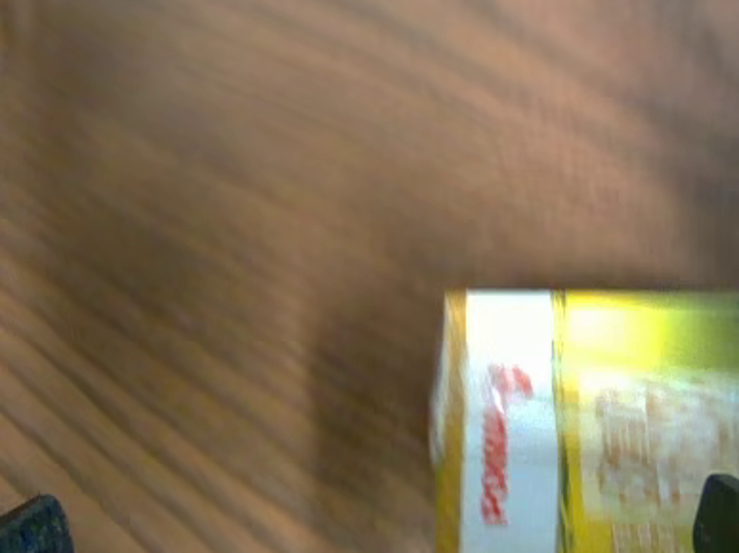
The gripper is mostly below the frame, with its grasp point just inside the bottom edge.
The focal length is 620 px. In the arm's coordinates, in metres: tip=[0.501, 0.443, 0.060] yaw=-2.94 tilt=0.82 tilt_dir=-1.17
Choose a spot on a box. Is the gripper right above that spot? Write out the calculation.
Box: at (613, 393)
Going straight down, the gripper lands at: (416, 547)
Gap right in the image ≈ 0.042 m
Gap up in the image ≈ 0.027 m
Image right, in the arm's axes = (cos(yaw), sin(yaw)) = (cos(-2.94), sin(-2.94)) = (-0.980, -0.200)
Image up, in the arm's axes = (-sin(yaw), cos(yaw)) = (0.200, -0.980)
Move = gap right × image right + gap up × image up = 0.042 × (-0.980, -0.200) + 0.027 × (0.200, -0.980) = (-0.036, -0.035) m
Target = tip + move = (0.501, 0.443) + (-0.036, -0.035) = (0.465, 0.408) m
Distance to move = √((-0.036)² + (-0.035)²) = 0.050 m
Lined up (within 0.02 m)? 0.050 ≥ 0.02, so no
